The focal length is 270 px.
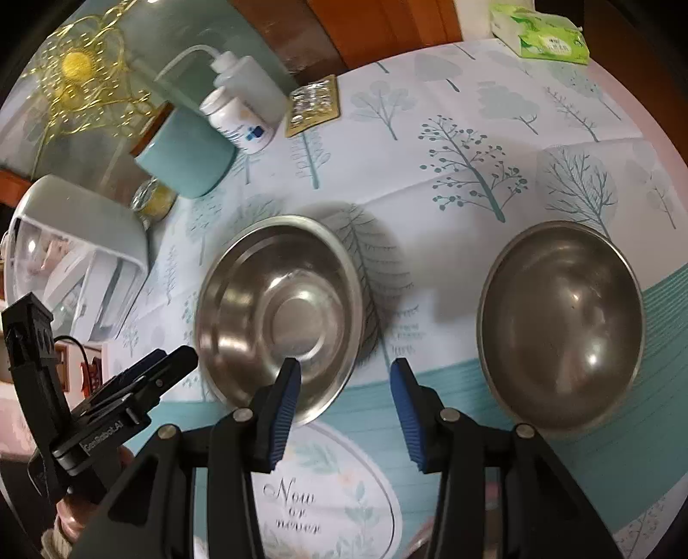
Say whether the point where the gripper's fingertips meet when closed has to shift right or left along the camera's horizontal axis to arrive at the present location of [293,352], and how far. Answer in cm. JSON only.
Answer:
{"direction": "left", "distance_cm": 4.4}

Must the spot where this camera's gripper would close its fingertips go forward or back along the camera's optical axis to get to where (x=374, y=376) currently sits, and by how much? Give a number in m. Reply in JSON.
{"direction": "forward", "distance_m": 0.052}

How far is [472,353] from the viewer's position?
0.158m

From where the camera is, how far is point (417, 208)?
0.634 feet

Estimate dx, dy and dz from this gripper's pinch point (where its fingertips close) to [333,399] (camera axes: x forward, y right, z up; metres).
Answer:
(0.010, -0.008, -0.021)

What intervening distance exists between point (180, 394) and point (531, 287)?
0.361 meters

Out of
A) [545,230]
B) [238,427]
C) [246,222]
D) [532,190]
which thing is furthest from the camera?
[246,222]

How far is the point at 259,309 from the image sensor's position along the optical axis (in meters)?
0.219

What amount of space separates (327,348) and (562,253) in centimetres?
17.2

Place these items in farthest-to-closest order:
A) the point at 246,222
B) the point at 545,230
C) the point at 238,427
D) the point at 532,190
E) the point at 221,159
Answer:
1. the point at 221,159
2. the point at 246,222
3. the point at 532,190
4. the point at 545,230
5. the point at 238,427

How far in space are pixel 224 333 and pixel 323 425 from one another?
0.113 meters

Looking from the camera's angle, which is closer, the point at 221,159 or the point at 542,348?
the point at 542,348

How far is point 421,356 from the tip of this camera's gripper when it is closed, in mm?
66

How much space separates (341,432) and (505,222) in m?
0.201

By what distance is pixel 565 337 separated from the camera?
0.112 m

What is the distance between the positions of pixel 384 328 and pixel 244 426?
5.12 inches

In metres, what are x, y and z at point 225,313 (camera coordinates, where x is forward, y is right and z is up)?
(0.209, -0.103, -0.015)

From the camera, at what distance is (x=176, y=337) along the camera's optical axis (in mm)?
283

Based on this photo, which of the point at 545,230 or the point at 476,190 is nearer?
the point at 545,230

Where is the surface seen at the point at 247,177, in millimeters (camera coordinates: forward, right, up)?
(286, -122, 147)

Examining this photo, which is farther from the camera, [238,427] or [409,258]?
[409,258]

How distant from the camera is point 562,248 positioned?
0.101m

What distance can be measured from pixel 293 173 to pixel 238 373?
204 mm

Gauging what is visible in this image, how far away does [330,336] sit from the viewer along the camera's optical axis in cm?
20.1

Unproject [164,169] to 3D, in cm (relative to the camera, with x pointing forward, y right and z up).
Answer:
(25.2, -23.4, 16.4)

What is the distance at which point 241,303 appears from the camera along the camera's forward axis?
0.701 feet

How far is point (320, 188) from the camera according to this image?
0.771 ft
